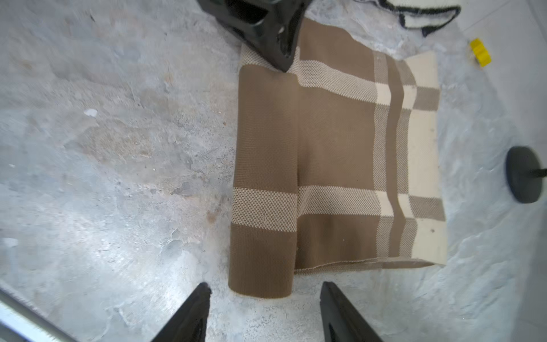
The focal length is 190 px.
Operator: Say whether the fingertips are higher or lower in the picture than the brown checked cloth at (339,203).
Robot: The fingertips are lower in the picture.
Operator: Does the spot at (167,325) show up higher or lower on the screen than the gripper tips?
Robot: In the picture, the spot at (167,325) appears lower than the gripper tips.
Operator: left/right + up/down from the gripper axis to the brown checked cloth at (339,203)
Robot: You'd move 3.5 in to the right and 1.7 in down.
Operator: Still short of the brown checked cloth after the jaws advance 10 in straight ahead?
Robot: No
